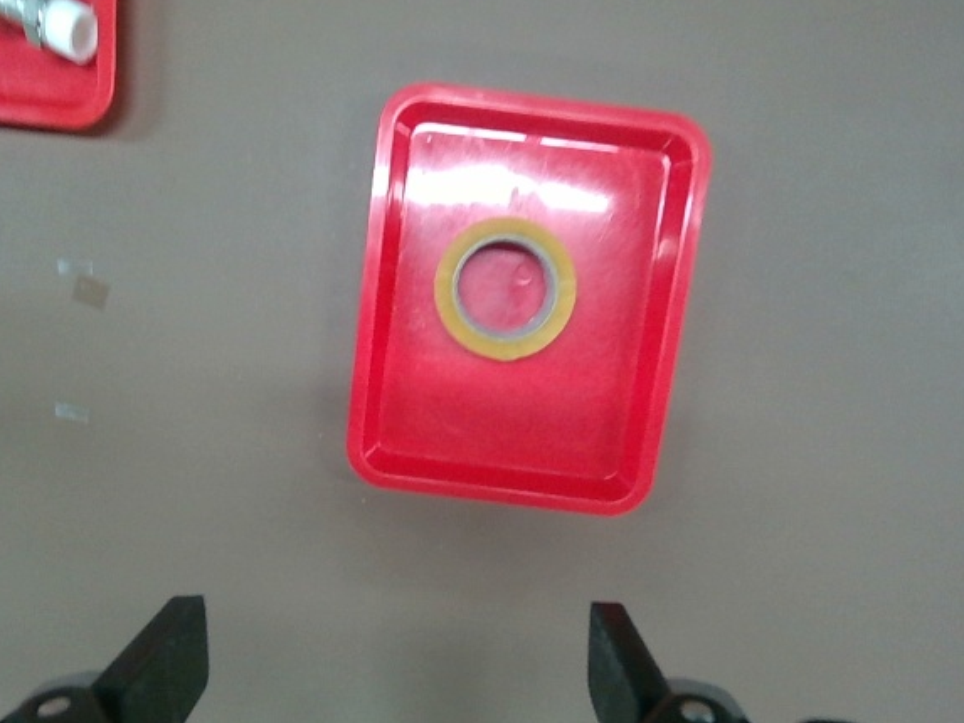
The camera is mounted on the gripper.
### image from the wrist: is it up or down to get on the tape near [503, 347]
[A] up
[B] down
[A]

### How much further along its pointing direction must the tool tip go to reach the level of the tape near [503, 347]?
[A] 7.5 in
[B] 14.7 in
[B]

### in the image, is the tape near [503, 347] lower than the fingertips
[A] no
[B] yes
[A]

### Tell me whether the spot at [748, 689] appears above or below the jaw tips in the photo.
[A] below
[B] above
[A]

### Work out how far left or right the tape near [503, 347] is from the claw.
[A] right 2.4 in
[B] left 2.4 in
[A]

